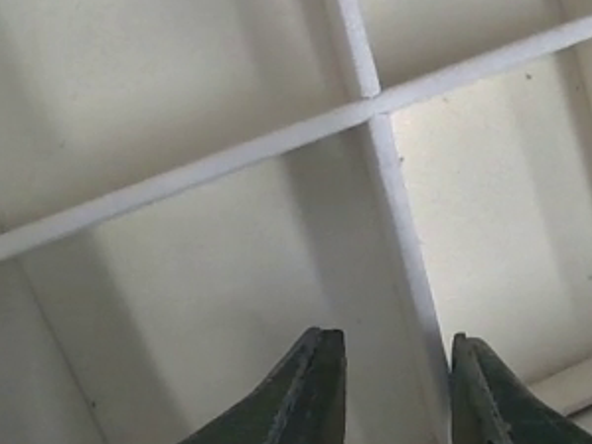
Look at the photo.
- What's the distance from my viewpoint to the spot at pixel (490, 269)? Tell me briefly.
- Estimated at 179 mm.
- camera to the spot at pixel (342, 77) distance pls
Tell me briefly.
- 173 mm, roughly.
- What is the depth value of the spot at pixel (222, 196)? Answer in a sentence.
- It's about 177 mm away.
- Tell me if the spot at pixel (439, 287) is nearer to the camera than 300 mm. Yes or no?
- Yes
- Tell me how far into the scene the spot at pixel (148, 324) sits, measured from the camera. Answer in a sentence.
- I'd say 181 mm.
